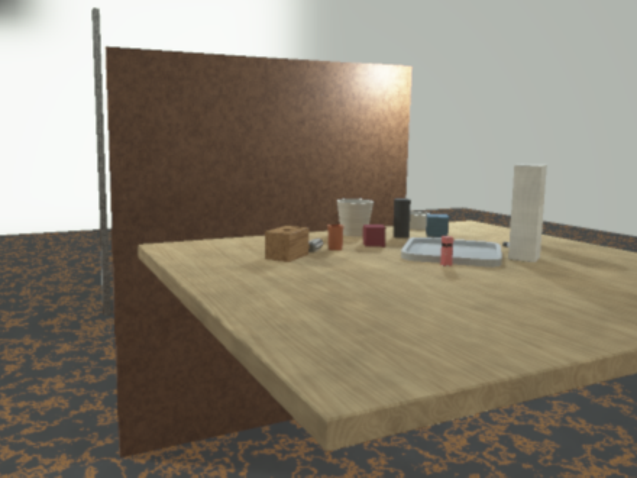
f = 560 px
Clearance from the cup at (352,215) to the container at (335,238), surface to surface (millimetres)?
137 mm
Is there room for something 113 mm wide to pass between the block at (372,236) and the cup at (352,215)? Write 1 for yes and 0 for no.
0
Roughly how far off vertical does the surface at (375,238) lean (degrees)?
0°
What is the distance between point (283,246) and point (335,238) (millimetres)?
147 mm
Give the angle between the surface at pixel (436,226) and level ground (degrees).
90°
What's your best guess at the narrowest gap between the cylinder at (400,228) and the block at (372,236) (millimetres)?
80 mm
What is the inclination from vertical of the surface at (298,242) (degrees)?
0°
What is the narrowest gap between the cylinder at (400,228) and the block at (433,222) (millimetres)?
42 mm
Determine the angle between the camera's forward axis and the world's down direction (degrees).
80°
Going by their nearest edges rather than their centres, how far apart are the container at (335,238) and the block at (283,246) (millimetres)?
62 mm
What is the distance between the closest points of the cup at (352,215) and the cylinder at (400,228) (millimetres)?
48 mm
